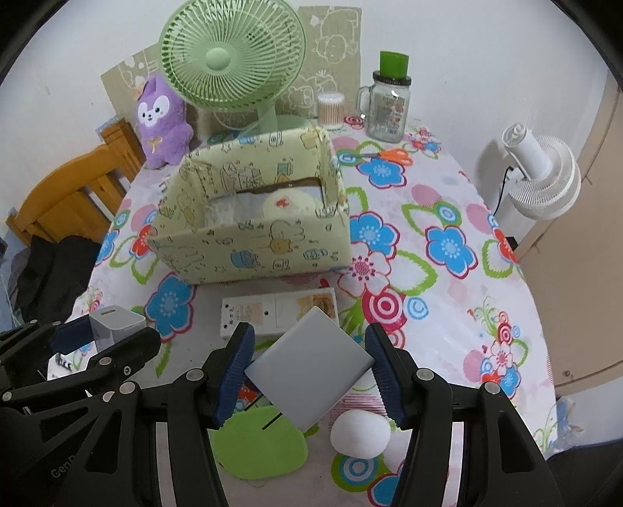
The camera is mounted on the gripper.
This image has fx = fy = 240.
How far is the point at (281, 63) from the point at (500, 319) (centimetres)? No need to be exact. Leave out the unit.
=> 43
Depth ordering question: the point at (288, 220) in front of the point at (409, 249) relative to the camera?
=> yep
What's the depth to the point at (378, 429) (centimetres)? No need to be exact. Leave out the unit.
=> 17
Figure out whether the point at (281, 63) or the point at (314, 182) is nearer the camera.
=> point at (281, 63)
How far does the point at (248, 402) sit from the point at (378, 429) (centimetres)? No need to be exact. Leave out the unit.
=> 13
